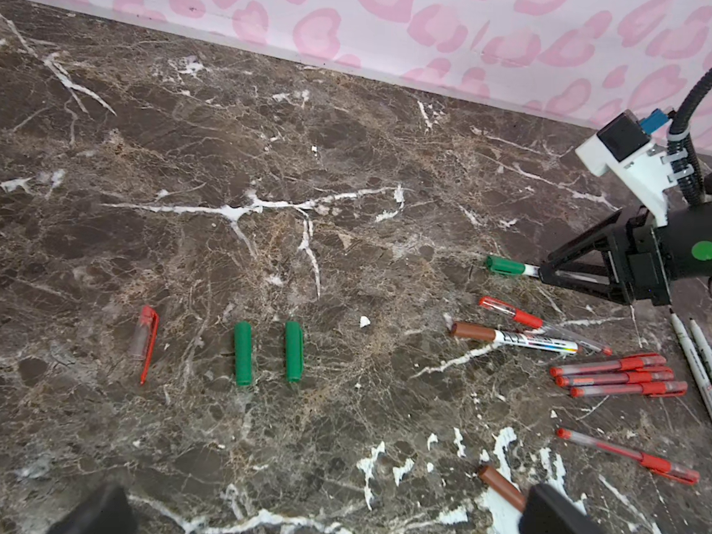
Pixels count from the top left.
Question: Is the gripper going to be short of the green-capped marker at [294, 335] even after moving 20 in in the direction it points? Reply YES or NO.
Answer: NO

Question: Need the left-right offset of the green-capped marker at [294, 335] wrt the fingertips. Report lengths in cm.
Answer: I'd say 1.8 cm left.

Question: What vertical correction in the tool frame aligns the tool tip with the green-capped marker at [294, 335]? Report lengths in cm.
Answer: Move the gripper 9.8 cm down.

